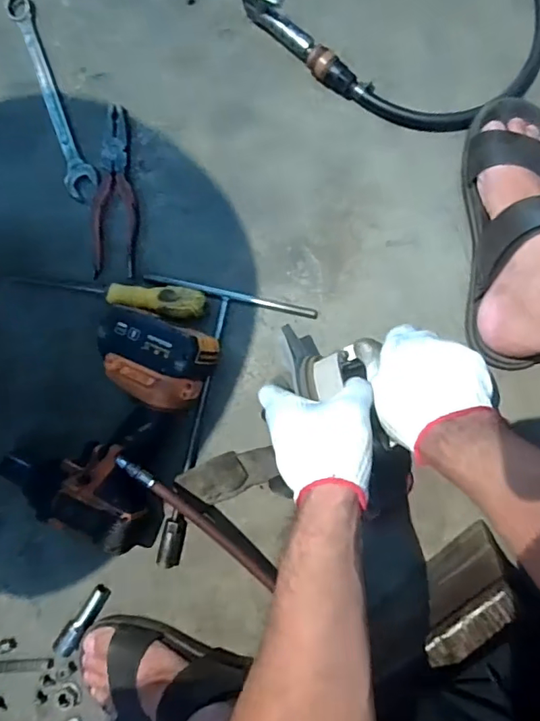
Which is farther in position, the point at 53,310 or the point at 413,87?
the point at 53,310

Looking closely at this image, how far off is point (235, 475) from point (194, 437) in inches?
2.44

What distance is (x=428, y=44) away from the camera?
0.54 metres

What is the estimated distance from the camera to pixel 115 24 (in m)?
0.60

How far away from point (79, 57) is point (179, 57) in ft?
0.40

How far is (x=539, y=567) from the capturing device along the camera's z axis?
10.64 inches

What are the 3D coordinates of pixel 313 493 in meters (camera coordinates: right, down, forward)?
(0.030, 0.091, 0.363)

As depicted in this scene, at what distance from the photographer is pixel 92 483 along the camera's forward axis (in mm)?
529

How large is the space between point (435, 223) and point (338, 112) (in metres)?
0.16

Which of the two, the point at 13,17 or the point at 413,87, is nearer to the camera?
the point at 413,87

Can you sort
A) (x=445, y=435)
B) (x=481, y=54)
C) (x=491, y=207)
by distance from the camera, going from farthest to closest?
(x=481, y=54)
(x=491, y=207)
(x=445, y=435)

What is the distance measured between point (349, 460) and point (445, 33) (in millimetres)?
469

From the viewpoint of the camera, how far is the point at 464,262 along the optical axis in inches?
21.01

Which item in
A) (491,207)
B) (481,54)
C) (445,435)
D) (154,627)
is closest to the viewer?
(445,435)

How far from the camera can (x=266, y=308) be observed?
0.57 metres

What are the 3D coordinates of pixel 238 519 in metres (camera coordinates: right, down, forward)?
(-0.034, 0.171, 0.573)

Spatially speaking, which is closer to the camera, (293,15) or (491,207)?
(491,207)

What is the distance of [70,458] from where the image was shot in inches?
22.12

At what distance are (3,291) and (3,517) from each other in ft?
0.86

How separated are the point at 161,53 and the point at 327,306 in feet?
1.16

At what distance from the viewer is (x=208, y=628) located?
581 mm

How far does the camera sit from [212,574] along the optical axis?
571 millimetres

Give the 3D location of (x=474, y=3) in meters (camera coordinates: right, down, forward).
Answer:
(0.219, -0.381, 0.530)
